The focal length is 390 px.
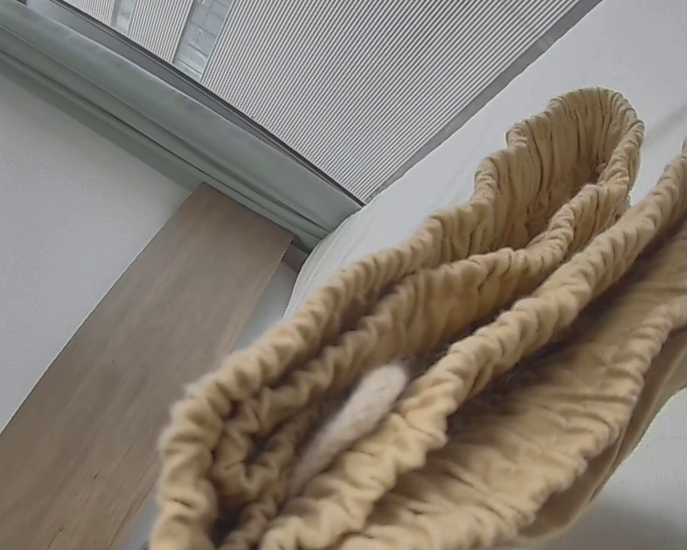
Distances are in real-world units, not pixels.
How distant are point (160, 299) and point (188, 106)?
602mm

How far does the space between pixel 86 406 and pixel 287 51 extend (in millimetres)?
1116

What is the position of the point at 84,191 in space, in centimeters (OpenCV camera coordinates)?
(-83.7, -28.6, 107.8)

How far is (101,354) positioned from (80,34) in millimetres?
1038

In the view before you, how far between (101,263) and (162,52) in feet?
2.427

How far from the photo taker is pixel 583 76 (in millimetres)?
554

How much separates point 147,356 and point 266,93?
87.1cm

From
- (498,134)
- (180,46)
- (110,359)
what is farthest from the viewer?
(180,46)

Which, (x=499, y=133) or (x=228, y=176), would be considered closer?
(x=499, y=133)

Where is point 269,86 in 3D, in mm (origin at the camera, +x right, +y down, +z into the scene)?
(-209, -585, 1120)

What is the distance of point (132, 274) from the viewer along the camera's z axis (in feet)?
3.347

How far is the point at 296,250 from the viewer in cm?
140.5

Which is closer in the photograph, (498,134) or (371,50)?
(498,134)

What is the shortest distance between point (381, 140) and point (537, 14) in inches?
21.41

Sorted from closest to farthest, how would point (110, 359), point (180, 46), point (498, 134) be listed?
point (498, 134) → point (110, 359) → point (180, 46)

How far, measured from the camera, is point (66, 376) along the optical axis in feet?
2.625

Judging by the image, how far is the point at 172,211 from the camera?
1251 mm

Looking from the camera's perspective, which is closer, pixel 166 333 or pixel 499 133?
pixel 499 133

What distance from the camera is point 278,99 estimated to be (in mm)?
1148

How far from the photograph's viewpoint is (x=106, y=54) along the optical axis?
981 millimetres

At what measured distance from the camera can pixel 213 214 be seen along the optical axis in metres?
1.258

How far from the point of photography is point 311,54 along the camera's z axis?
3.350ft

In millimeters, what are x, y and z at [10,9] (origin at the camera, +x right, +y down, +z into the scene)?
(-1070, -942, 852)
